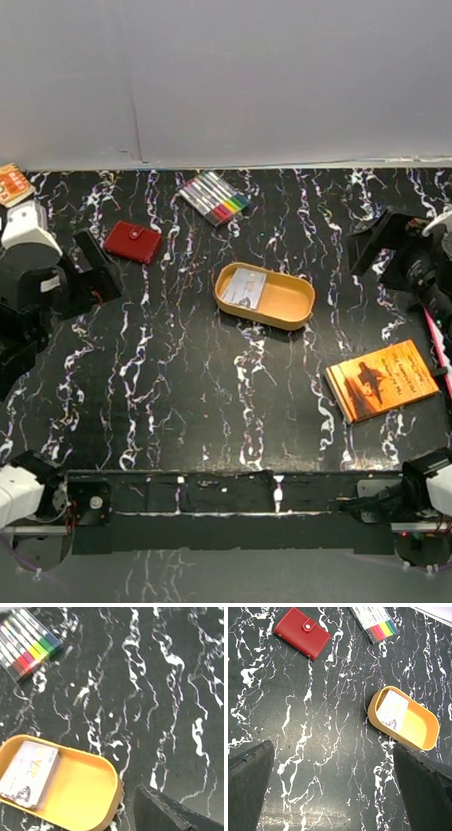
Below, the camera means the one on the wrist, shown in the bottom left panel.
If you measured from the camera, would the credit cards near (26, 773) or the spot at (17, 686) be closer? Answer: credit cards near (26, 773)
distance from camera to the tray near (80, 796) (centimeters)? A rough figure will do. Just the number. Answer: 47
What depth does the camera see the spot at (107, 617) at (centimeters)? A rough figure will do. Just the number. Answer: 62
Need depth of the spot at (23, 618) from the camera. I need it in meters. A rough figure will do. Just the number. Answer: 0.66
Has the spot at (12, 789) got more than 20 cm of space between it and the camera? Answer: yes
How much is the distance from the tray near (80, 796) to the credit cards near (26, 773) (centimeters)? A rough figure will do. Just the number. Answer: 8
